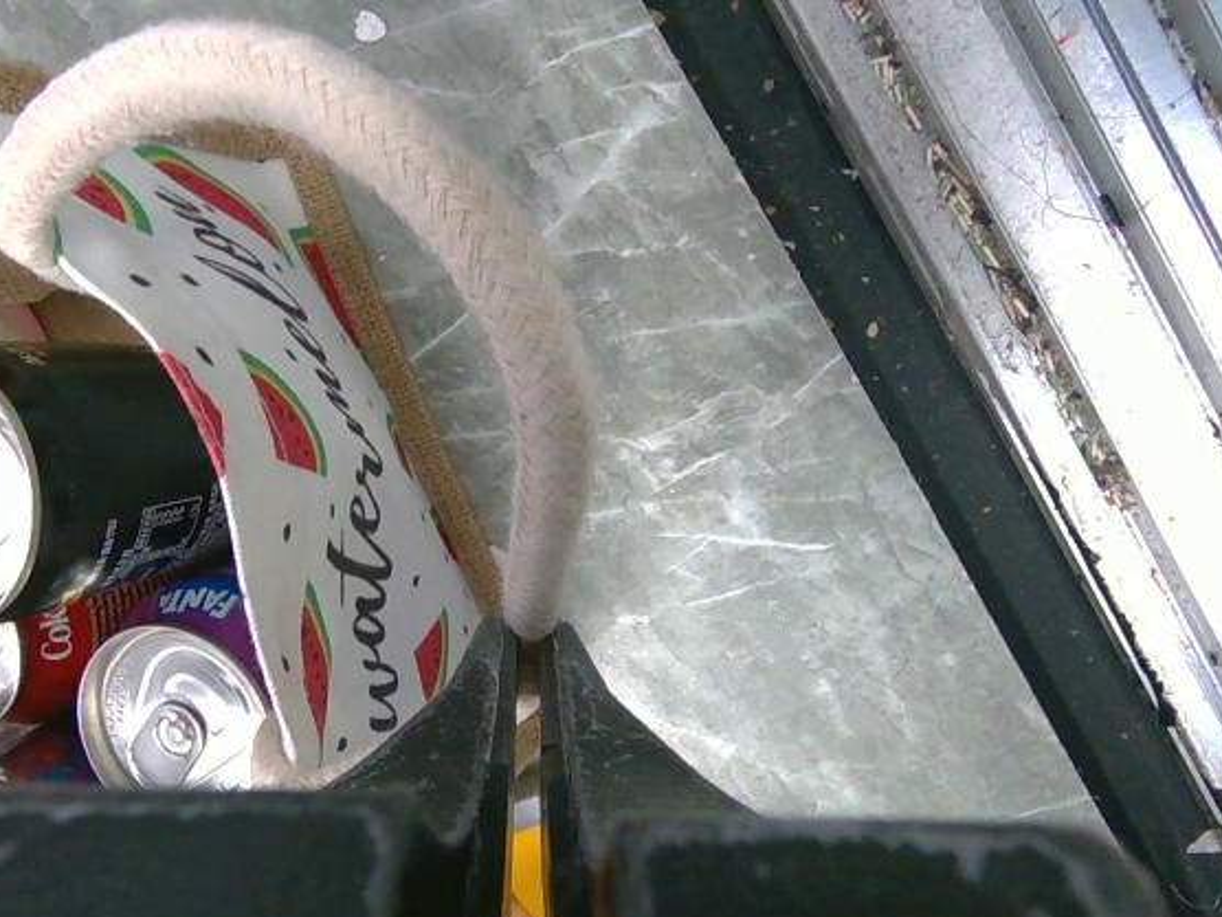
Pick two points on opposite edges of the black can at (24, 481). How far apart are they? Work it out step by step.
Physical size ~ 5.1 cm
Edges: (1, 345), (47, 607)
Size in pixels = sqrt((47 - 1)**2 + (607 - 345)**2) = 266 px
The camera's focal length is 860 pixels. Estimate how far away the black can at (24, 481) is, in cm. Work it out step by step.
Distance = focal length * physical size / size in pixels = 860 * 5.1 / 266 = 16.5 cm
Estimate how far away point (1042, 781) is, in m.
0.262
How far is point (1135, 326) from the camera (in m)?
0.229
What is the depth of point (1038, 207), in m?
0.229
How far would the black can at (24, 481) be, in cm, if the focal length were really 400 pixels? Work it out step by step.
Distance = focal length * physical size / size in pixels = 400 * 5.1 / 266 = 7.7 cm
